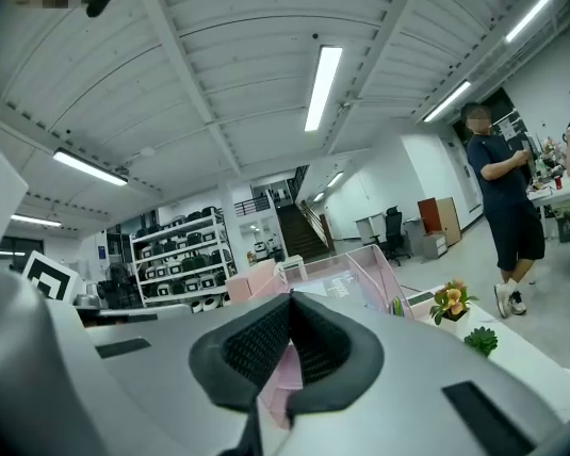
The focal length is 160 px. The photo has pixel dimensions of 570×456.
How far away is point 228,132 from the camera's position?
209.7 centimetres

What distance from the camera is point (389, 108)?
2.161 metres

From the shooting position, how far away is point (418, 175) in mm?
2369

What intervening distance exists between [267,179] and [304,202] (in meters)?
1.509

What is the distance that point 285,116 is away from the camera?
206.7 centimetres

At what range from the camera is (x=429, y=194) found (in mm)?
2340

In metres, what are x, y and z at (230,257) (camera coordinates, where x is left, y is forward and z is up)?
(0.995, 2.890, -0.545)

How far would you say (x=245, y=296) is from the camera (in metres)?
0.350

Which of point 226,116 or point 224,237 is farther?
point 224,237

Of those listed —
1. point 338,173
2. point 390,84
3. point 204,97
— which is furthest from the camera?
point 338,173

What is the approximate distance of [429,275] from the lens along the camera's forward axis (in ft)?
5.645

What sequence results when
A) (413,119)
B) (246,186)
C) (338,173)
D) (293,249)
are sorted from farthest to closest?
(246,186) → (293,249) → (338,173) → (413,119)

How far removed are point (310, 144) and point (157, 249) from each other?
12.365ft

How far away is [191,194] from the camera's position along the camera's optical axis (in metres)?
3.235

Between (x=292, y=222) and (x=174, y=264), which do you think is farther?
(x=292, y=222)

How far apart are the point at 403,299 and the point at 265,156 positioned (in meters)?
3.297

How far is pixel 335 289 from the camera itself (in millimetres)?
325

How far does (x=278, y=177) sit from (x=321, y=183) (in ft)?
5.057

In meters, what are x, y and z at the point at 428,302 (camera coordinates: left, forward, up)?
(-0.418, 0.357, -0.231)

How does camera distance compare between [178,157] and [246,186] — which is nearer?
[178,157]

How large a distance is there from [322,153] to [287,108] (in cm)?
161.6

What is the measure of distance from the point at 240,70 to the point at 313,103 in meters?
0.867

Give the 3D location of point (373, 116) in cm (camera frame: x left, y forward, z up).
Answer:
(-167.7, 238.2, 210.0)
